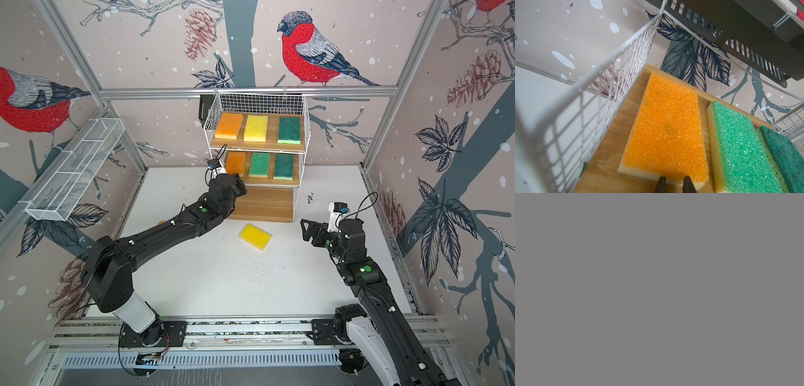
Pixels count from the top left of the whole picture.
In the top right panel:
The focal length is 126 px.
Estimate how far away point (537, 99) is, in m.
0.334
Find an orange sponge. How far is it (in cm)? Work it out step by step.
Position in the image: (665, 132)
Opposite edges: (634, 121), (704, 145)
Span in the image = √((704 - 634)² + (145 - 121)²) = 74 px
Real span ≈ 6.7 cm
Distance = focal length × real span / span in the image = 126 × 6.7 / 74 = 11.4 cm
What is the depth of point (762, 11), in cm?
27.0
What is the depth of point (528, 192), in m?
0.229
